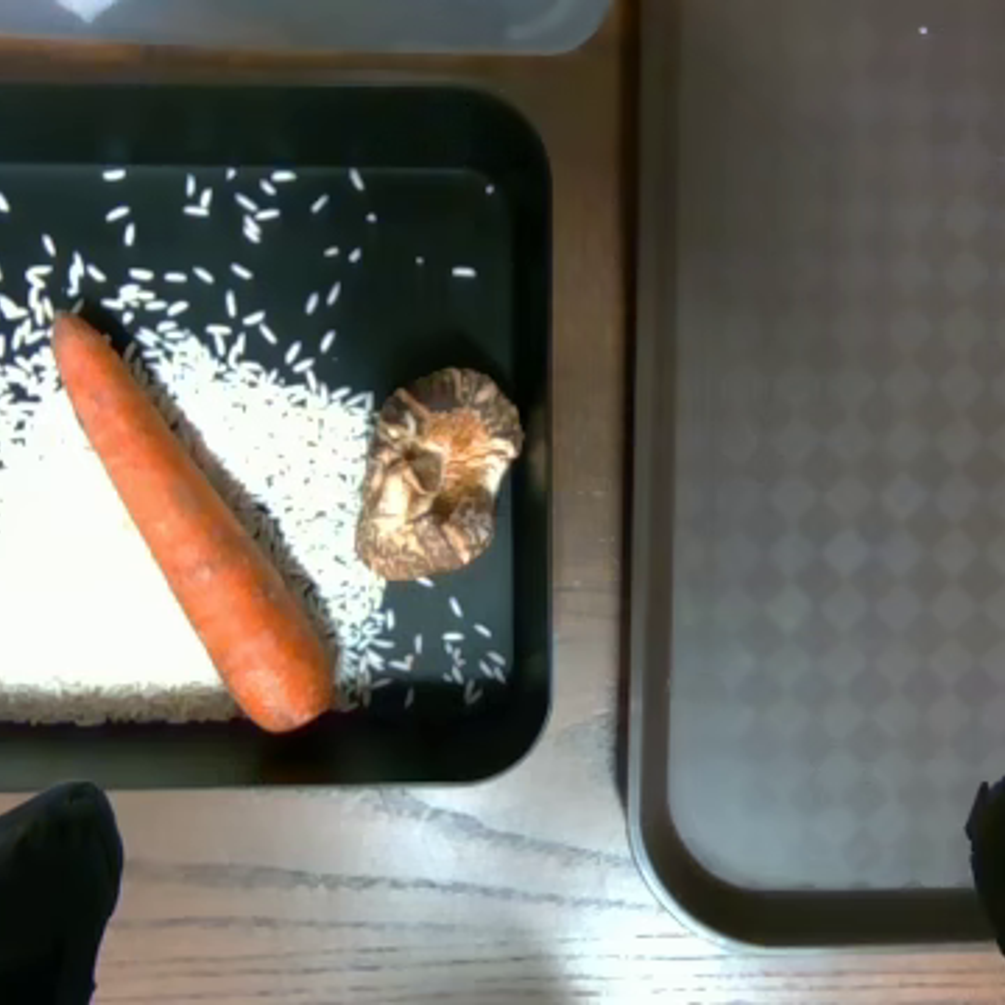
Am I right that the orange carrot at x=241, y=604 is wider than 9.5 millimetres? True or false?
True.

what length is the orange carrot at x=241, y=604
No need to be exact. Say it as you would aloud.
One hundred thirty-four millimetres.

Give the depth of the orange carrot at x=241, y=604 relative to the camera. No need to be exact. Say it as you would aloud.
Two hundred fifty-three millimetres.

